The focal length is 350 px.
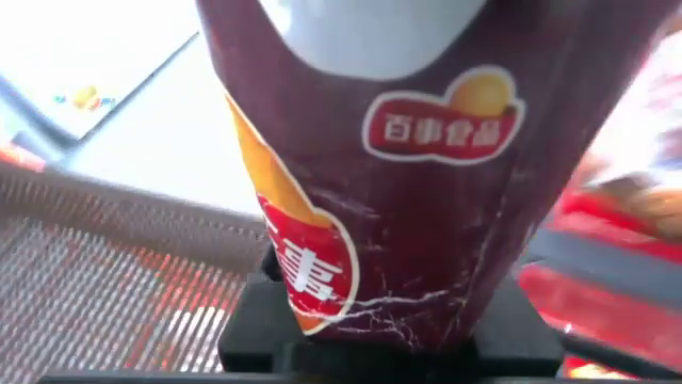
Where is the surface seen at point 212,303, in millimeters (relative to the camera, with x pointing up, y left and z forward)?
(-108, 135, 367)

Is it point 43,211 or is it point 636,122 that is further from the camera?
point 43,211

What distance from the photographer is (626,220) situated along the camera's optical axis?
257 mm

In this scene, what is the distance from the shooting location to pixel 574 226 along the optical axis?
0.276m

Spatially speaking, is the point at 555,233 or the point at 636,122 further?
the point at 555,233

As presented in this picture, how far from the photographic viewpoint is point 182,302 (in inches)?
14.57

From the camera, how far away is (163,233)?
37.4cm

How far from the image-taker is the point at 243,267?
0.377 meters

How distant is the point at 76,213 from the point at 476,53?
47.5 cm

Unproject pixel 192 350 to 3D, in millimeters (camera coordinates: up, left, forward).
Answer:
(-149, 147, 346)

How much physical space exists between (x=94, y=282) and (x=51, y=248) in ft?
0.249

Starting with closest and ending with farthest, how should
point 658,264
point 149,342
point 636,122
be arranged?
1. point 636,122
2. point 658,264
3. point 149,342

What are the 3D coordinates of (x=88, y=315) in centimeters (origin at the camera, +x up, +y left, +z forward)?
(-12.0, 26.4, 36.3)

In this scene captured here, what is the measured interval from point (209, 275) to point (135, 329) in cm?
8.7

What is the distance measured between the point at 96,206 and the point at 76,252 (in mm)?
73

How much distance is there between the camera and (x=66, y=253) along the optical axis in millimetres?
398

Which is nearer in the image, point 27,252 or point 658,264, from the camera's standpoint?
point 658,264

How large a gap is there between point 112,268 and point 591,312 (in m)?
0.468

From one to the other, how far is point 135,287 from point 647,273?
46.7cm

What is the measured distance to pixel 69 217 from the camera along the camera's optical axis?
1.307 ft

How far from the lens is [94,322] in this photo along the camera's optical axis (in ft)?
1.179

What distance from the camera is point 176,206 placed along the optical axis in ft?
1.118

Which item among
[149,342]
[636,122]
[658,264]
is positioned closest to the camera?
[636,122]
